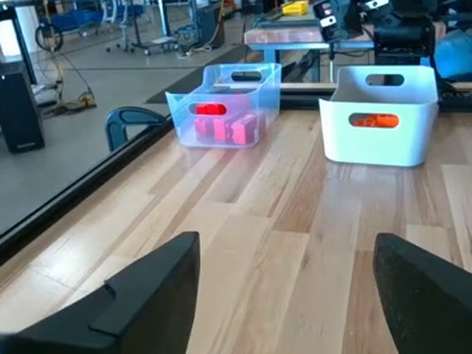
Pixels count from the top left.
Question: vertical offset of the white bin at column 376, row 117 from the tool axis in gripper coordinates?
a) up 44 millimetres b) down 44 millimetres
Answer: b

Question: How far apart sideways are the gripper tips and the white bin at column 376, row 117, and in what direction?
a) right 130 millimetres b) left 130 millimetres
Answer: a

